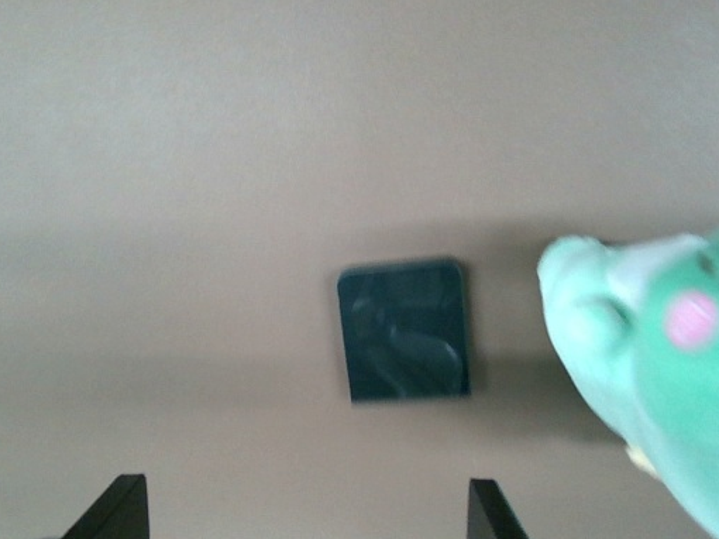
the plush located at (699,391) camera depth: 16.3 centimeters
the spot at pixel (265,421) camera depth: 35.2 centimeters
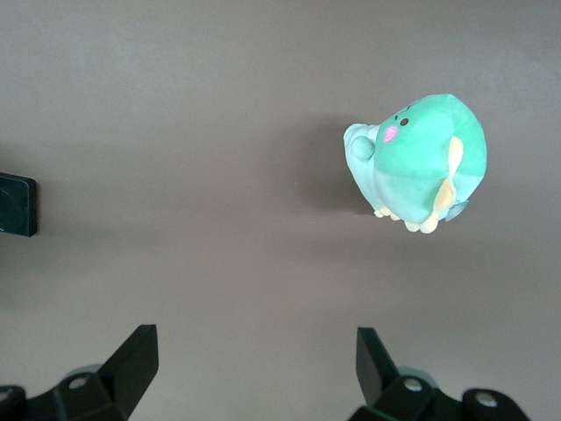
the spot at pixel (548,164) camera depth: 48.2 centimeters
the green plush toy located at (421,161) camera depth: 30.5 centimeters
